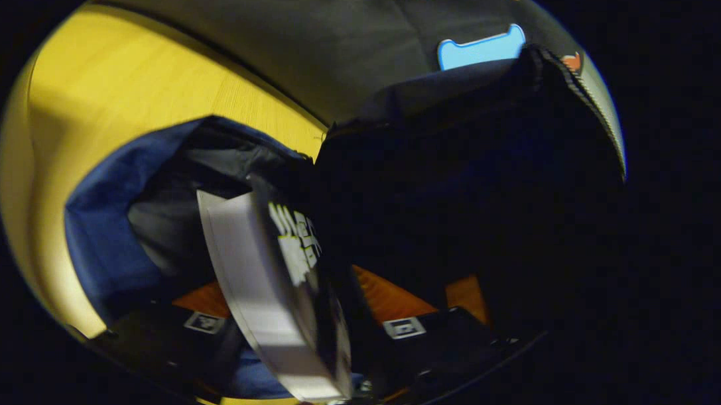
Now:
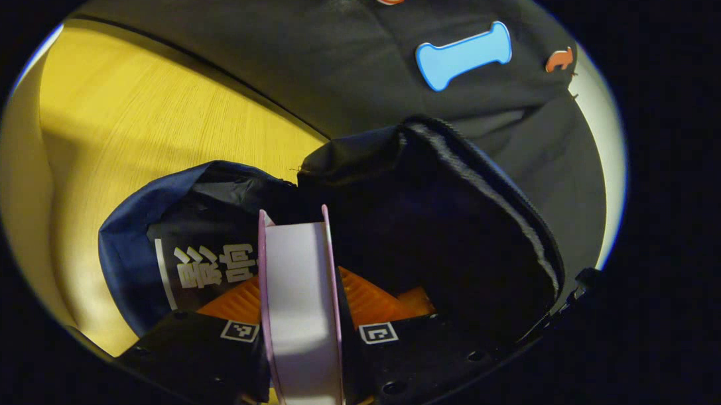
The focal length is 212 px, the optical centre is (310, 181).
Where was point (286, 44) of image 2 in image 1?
[306, 30]
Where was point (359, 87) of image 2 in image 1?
[376, 81]
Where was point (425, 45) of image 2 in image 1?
[447, 41]
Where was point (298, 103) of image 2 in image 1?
[312, 95]
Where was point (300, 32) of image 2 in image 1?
[322, 19]
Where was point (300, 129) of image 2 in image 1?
[311, 124]
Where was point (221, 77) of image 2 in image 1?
[231, 64]
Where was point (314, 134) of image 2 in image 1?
[323, 130]
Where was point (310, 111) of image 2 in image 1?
[323, 105]
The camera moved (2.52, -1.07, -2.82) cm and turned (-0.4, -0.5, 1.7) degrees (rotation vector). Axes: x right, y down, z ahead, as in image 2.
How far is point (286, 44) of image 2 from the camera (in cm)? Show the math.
Same point in image 1: (306, 30)
Lens distortion: too large to triangulate
Depth: about 25.7 cm
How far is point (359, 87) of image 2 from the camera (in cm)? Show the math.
Same point in image 1: (376, 81)
Lens distortion: too large to triangulate
Depth: about 35.9 cm
